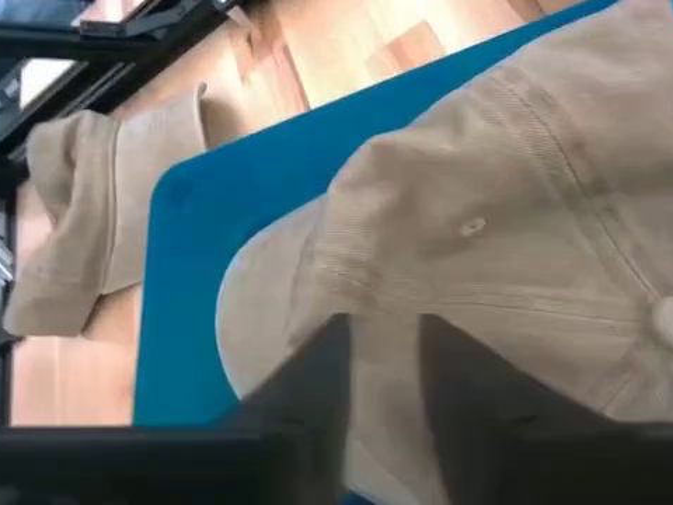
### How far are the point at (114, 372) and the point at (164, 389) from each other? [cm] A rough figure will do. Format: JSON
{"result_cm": 14}

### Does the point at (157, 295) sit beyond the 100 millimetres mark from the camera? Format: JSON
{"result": true}

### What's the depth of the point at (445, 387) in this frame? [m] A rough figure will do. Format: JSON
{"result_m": 0.09}

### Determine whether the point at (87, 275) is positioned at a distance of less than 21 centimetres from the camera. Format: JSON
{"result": false}

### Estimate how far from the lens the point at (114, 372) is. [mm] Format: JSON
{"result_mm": 335}

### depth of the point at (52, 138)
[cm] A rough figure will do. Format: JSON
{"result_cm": 37}

